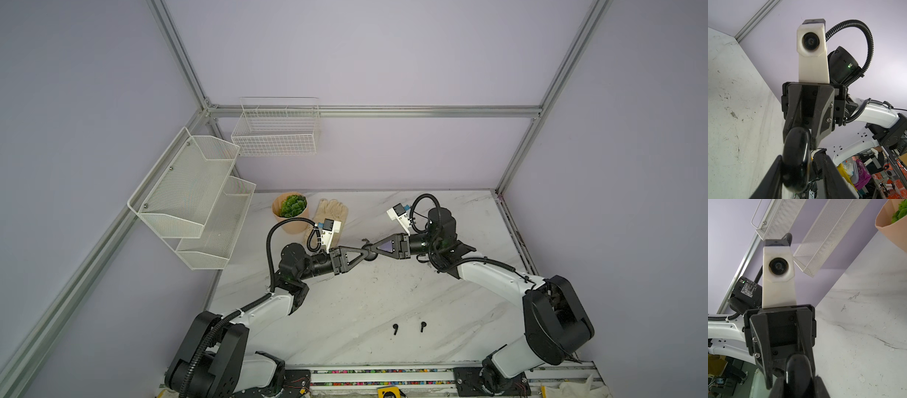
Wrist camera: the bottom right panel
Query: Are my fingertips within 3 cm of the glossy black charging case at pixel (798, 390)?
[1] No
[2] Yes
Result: 2
